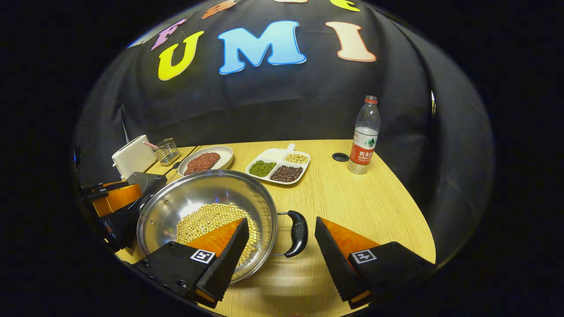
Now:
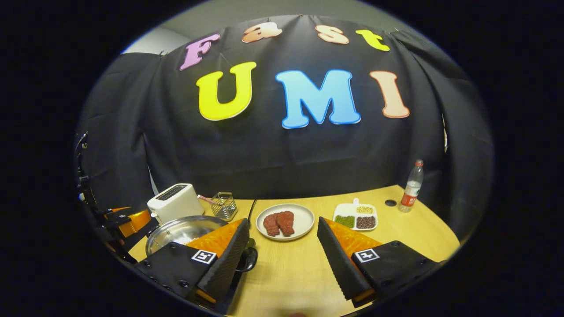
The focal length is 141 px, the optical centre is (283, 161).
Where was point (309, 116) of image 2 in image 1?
[246, 61]
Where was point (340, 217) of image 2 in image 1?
[261, 163]
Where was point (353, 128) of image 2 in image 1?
[298, 69]
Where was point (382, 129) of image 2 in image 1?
[337, 71]
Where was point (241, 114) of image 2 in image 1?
[186, 71]
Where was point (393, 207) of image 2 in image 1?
[341, 163]
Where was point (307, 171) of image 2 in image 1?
[244, 114]
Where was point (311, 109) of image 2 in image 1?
[247, 55]
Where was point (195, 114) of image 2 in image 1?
[155, 79]
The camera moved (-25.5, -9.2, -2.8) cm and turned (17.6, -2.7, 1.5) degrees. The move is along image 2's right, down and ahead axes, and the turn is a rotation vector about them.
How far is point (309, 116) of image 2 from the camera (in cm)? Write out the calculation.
Match in image 1: (246, 61)
Lens distortion: too large to triangulate
Depth by eye ≈ 57.8 cm
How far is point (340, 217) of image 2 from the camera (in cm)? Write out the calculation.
Match in image 1: (261, 163)
Lens distortion: too large to triangulate
Depth by eye ≈ 44.5 cm
